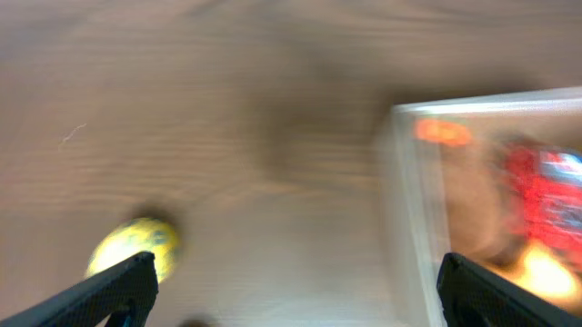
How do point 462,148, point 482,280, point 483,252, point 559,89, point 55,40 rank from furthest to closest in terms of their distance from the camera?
point 55,40, point 559,89, point 462,148, point 483,252, point 482,280

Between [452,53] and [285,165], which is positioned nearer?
[285,165]

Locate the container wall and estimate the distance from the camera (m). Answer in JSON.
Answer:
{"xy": [403, 173], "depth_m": 0.320}

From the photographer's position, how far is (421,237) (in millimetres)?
297

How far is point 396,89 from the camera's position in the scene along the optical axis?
34.8 cm

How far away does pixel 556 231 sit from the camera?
0.819 ft

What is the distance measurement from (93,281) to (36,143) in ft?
1.253

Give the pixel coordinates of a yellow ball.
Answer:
(135,247)

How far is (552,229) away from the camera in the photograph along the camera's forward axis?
25.2 centimetres

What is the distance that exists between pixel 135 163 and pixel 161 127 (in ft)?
0.168

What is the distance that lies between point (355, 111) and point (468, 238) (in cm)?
17.9

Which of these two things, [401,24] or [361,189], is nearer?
[361,189]

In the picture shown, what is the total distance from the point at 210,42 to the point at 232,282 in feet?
0.944

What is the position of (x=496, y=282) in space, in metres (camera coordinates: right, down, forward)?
(0.051, 0.029, 0.073)

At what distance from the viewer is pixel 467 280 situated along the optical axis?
0.082 meters

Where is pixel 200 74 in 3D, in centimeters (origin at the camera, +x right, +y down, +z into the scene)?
(-11.4, -11.0, 36.2)

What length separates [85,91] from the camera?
363 mm

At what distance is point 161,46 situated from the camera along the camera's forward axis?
374 millimetres

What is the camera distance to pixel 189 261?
0.310 meters
